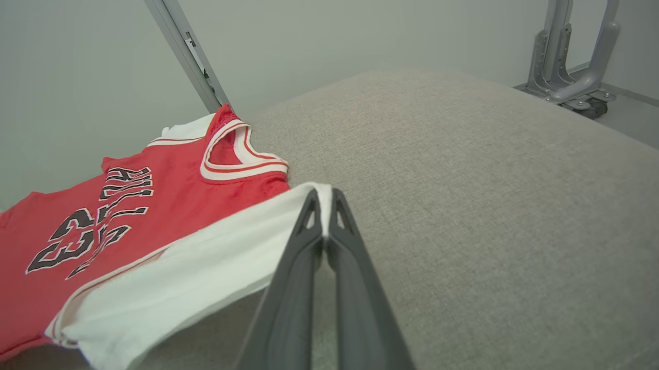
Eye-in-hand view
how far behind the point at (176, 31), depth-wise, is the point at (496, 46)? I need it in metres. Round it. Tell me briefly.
Approximately 0.16 m.
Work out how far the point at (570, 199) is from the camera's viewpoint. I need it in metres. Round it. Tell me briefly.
0.16 m from the camera.
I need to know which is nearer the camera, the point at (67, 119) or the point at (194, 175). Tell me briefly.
Should be the point at (194, 175).
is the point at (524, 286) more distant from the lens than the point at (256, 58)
no
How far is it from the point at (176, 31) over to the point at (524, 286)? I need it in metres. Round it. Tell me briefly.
Around 0.77 m.
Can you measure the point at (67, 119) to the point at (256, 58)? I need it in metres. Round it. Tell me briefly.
Roughly 0.52 m.
